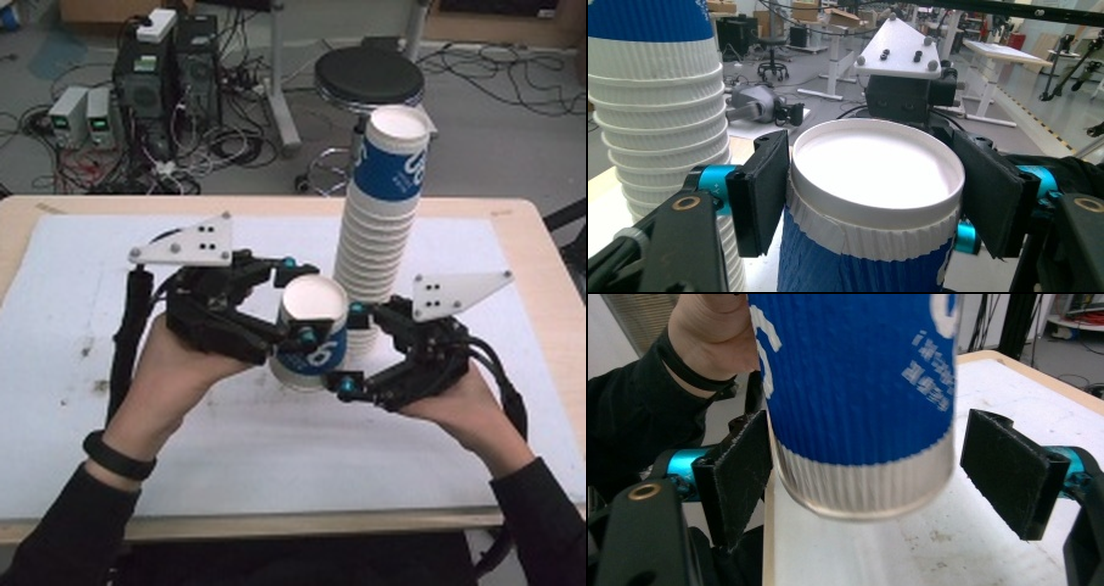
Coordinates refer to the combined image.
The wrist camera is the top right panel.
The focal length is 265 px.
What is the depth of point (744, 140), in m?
0.641
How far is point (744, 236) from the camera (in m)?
0.075
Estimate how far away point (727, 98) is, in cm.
222.9
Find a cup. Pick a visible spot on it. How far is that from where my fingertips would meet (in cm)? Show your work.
Where the fingertips would meet: at (870, 160), depth ≈ 11.2 cm
Cup: at (874, 201), depth ≈ 7.6 cm
Ahead = object depth - fingertip depth = 7.6 - 11.2 = -3.6 cm
Right of the fingertips ≈ -0.2 cm
Down from the fingertips ≈ 1.0 cm
Total distance = √(ahead² + right² + down²) = √((-3.6)² + (-0.2)² + 1.0²) = 3.7 cm
